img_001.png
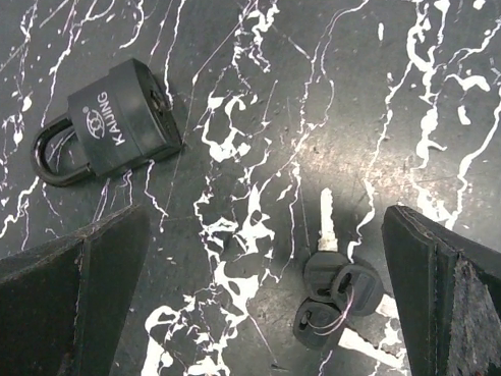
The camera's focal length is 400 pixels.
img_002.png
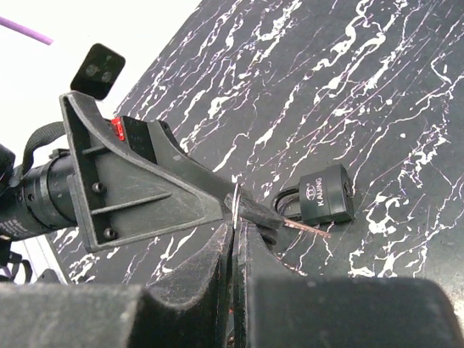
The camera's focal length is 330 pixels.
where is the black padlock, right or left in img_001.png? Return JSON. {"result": "left"}
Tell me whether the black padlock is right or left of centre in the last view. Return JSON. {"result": "right"}
